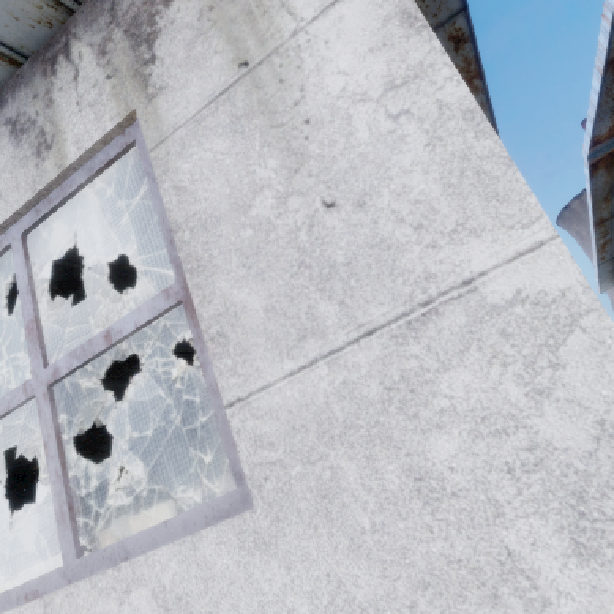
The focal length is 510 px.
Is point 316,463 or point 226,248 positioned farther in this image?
point 226,248

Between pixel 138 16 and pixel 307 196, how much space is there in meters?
1.66

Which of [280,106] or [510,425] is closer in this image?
[510,425]

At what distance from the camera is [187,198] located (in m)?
2.41

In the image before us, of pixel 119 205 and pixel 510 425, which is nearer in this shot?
pixel 510 425

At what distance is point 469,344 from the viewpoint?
166 cm

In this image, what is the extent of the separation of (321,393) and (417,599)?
0.74 m

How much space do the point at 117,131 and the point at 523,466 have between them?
8.43 feet

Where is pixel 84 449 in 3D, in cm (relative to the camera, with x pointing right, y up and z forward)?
(-648, -417, 1478)

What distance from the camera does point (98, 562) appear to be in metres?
2.34

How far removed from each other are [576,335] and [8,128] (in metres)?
3.45

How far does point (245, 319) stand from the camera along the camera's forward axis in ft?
6.95

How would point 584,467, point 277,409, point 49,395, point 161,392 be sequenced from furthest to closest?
1. point 161,392
2. point 49,395
3. point 277,409
4. point 584,467

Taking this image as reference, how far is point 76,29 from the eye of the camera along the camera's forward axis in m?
3.10

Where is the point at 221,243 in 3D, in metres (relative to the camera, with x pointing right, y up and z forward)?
(-0.38, 0.28, 2.26)

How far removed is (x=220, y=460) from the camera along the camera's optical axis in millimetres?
20515

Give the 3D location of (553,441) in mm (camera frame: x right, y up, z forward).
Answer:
(742, -405, 1496)

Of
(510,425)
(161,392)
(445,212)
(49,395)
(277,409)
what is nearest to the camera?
(510,425)

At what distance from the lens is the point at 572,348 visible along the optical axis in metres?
1.52

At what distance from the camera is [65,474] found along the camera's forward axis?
8.48ft

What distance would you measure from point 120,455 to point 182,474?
13.3 ft

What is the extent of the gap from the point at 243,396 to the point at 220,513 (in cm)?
50

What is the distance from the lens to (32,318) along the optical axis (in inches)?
115
